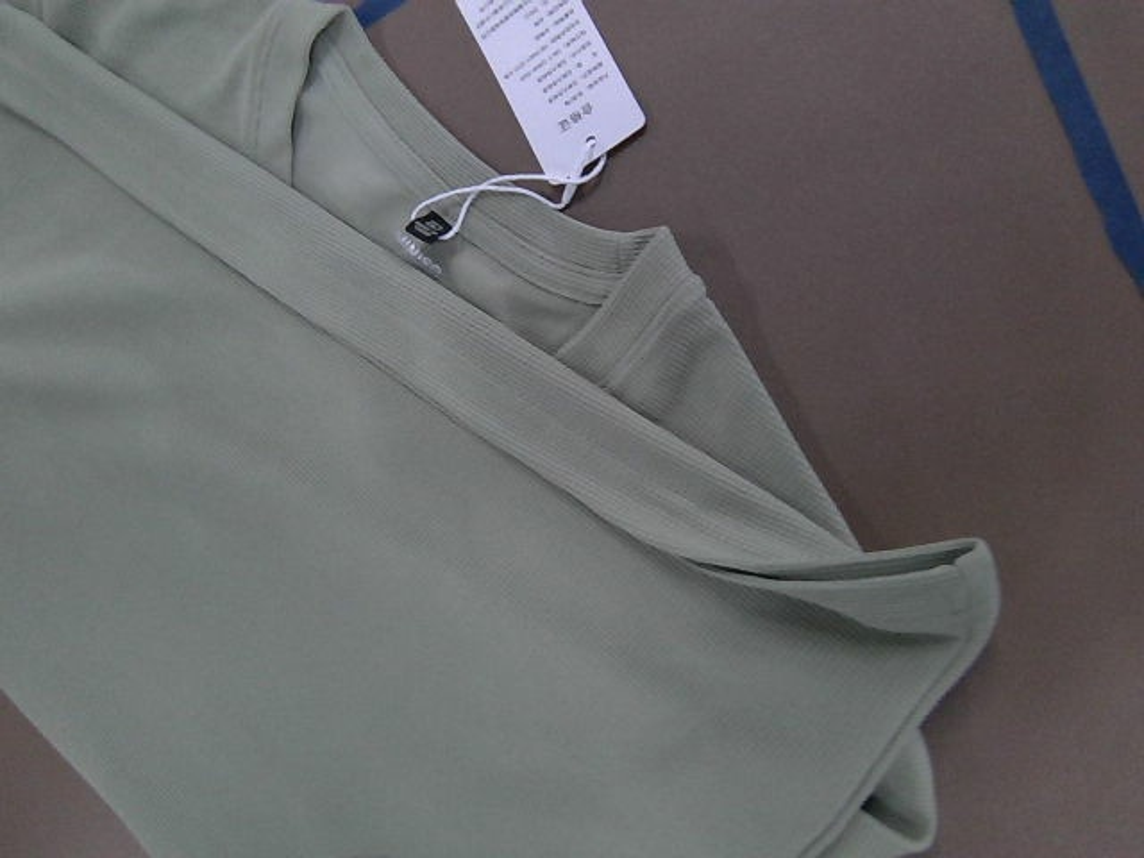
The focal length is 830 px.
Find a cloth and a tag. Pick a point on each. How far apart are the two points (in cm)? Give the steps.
Cloth: pixel (395, 562), depth ≈ 32.3 cm
Tag: pixel (562, 81), depth ≈ 29.5 cm
Offset across the image ≈ 18.8 cm
Depth offset = 32.3 − 29.5 = 2.8 cm
Distance = √(offset across the image² + depth offset²) = √(18.8² + 2.8²) = 19.0 cm
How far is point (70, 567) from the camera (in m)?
0.388
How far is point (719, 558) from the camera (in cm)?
27.8
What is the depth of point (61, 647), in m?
0.391
